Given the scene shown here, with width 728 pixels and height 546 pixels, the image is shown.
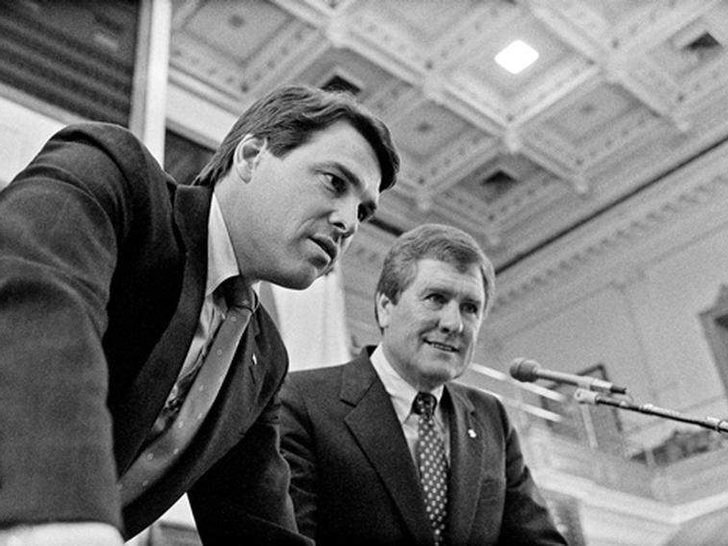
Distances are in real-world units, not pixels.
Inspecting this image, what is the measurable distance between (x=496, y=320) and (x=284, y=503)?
419 inches

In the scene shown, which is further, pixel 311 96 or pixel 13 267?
pixel 311 96

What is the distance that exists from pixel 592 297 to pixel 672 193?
1.70 m

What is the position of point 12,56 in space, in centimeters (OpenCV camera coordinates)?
(-137, -84, 328)

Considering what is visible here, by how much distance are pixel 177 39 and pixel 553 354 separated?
6169 millimetres

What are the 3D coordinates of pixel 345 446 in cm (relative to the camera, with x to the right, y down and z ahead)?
(-4, 36, 173)

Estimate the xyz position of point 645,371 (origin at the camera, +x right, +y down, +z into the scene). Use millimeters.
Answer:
(3326, 1162, 10109)

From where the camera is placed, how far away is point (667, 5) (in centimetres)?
823

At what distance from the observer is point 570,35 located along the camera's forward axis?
8.27 meters

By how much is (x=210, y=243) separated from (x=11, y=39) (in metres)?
2.61

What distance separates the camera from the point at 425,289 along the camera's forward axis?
1.92 meters

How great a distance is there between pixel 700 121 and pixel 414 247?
336 inches

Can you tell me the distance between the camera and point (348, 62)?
8.47 metres

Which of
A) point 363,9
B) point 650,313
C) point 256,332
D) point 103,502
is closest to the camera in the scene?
point 103,502

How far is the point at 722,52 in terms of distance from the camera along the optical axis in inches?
349

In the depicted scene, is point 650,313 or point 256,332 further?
point 650,313

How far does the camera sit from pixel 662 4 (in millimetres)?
8232

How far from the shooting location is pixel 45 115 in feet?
10.8

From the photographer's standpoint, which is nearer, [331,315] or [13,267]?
[13,267]

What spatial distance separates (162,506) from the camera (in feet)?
3.62

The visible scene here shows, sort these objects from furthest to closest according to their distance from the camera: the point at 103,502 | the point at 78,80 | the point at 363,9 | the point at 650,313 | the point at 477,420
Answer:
the point at 650,313
the point at 363,9
the point at 78,80
the point at 477,420
the point at 103,502

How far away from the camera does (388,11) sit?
26.3ft

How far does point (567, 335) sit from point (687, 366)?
1.67 m
